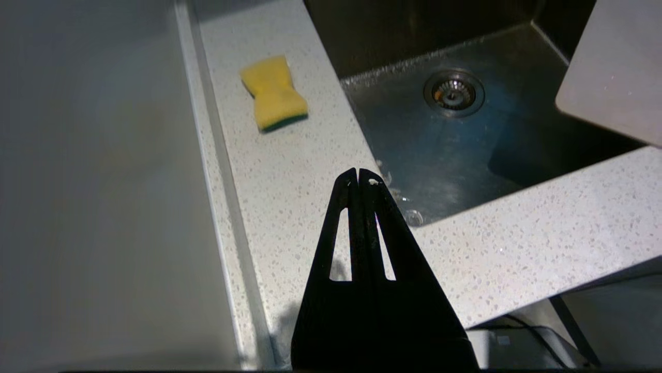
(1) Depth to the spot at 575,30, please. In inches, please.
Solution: 23.1 in
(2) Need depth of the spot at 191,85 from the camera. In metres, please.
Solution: 0.413 m
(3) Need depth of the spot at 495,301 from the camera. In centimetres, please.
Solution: 29.7 cm
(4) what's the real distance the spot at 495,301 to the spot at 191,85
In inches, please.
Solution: 16.2 in
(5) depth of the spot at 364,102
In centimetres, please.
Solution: 62.1 cm
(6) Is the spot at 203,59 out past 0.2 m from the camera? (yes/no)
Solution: Yes
